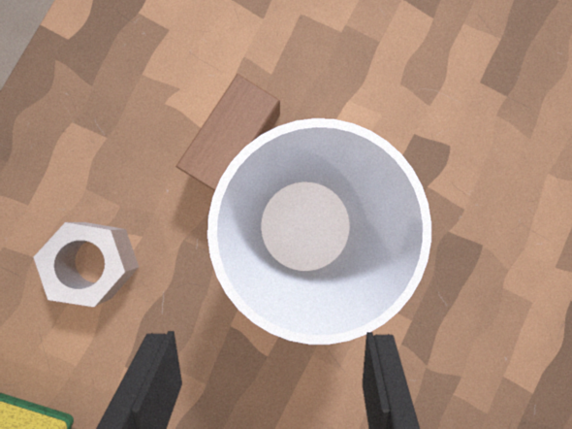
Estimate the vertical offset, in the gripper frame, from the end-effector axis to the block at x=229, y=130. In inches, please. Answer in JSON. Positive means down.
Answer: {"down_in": -1.8}
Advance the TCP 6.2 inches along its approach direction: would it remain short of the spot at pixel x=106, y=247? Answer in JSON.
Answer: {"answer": false}
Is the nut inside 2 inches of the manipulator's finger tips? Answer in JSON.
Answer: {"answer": false}
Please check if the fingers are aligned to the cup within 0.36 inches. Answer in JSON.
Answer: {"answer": false}
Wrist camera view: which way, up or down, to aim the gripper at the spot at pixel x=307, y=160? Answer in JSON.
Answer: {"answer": "up"}
